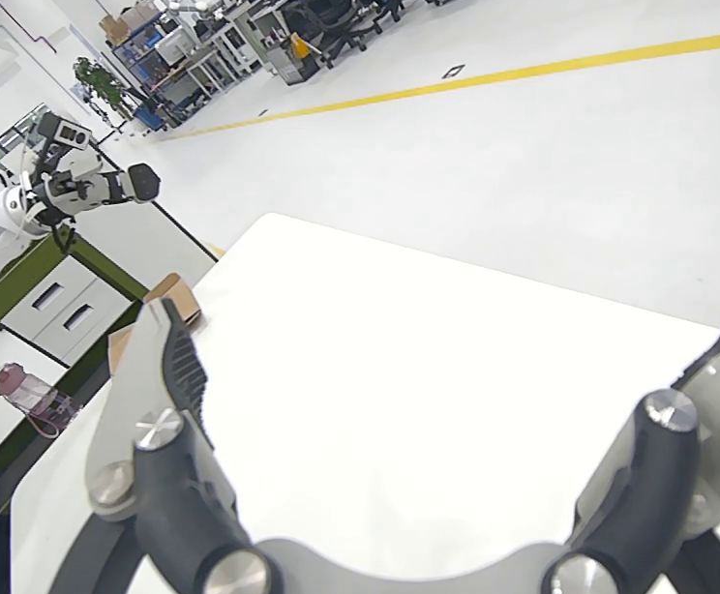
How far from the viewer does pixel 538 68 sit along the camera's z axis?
196.8 centimetres

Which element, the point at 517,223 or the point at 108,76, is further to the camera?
the point at 108,76

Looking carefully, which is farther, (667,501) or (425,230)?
(425,230)

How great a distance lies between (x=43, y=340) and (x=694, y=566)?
1825 mm

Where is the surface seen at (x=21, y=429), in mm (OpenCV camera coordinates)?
(-731, 283, 1099)

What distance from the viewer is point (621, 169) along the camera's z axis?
1.26m

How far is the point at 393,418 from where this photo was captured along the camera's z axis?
15.32 inches

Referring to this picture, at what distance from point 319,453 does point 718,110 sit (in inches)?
58.56

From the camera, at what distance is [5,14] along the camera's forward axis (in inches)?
208.60

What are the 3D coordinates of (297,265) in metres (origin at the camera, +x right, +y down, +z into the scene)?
(-0.085, -0.048, 0.659)

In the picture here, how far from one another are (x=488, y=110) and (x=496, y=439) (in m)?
1.99

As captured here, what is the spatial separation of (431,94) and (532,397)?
2.51m

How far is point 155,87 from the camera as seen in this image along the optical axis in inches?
203.34

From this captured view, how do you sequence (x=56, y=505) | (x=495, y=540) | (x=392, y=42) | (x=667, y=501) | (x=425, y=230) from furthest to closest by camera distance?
(x=392, y=42), (x=425, y=230), (x=56, y=505), (x=495, y=540), (x=667, y=501)

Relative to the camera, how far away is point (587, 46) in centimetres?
184.3

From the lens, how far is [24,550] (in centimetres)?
61.2

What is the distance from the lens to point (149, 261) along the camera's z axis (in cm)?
166.4

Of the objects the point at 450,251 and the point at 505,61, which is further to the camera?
the point at 505,61

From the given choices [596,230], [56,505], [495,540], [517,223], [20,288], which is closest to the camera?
[495,540]

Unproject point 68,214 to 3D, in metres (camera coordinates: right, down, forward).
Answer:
(-0.394, -0.115, 0.671)

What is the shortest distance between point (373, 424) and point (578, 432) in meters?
0.17

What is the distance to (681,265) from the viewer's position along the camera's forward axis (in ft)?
3.12

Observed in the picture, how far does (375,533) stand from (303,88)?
4408mm
